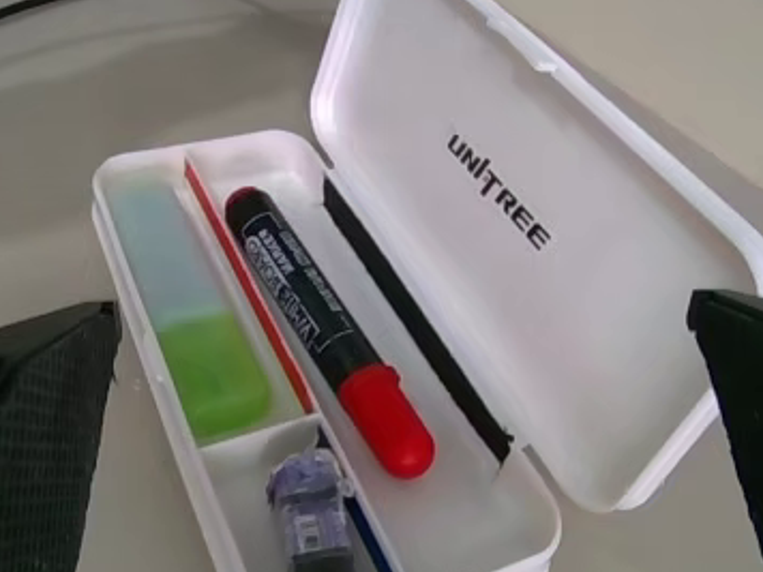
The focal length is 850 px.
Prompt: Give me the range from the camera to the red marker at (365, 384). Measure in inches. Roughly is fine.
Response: Roughly 10 inches from the viewpoint.

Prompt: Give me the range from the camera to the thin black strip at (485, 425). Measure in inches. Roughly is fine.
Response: Roughly 10 inches from the viewpoint.

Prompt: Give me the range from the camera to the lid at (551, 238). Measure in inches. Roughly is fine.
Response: Roughly 9 inches from the viewpoint.

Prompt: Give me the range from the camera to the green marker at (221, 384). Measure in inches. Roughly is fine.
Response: Roughly 10 inches from the viewpoint.

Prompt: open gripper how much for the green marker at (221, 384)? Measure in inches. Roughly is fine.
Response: It measures about 1 inch.

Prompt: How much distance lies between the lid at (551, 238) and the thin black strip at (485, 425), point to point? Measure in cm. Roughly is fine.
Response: Roughly 6 centimeters in a straight line.

